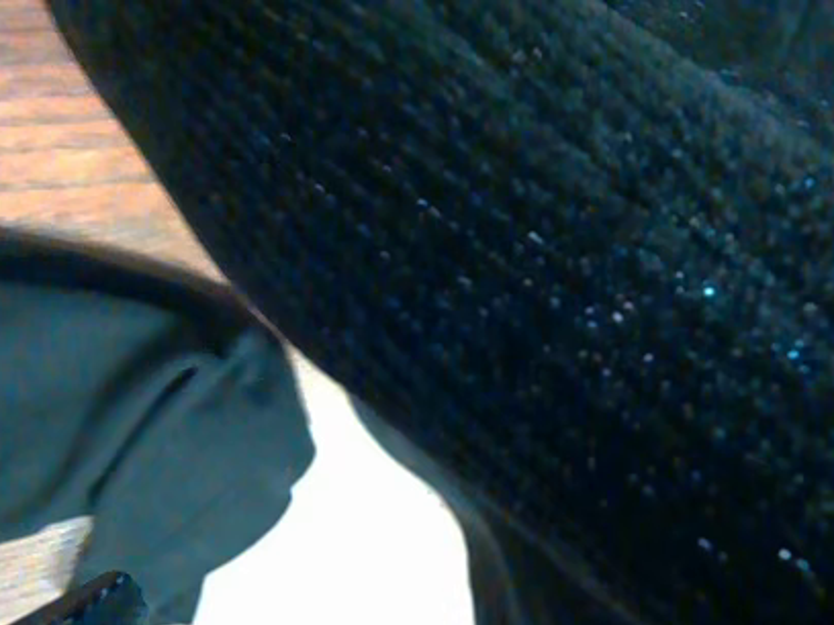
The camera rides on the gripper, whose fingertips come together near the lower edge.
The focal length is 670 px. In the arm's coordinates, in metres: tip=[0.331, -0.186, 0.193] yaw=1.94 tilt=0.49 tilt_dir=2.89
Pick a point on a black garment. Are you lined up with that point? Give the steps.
Black garment: pixel (37, 387)
Where the gripper would land: (310, 421)
Gap right in the picture ≈ -0.097 m
Gap up in the picture ≈ 0.018 m
Picture right, in the arm's axes = (cos(yaw), sin(yaw)) = (cos(1.94), sin(1.94)) = (-0.361, 0.933)
Picture up, in the arm's axes = (-sin(yaw), cos(yaw)) = (-0.933, -0.361)
Move = gap right · picture right + gap up · picture up = -0.097 · (-0.361, 0.933) + 0.018 · (-0.933, -0.361) = (0.018, -0.097) m
Goal = tip + move = (0.331, -0.186) + (0.018, -0.097) = (0.349, -0.283) m
Length of the move = √(0.018² + (-0.097)²) = 0.099 m
Lined up (within 0.02 m)? 0.099 ≥ 0.02, so no
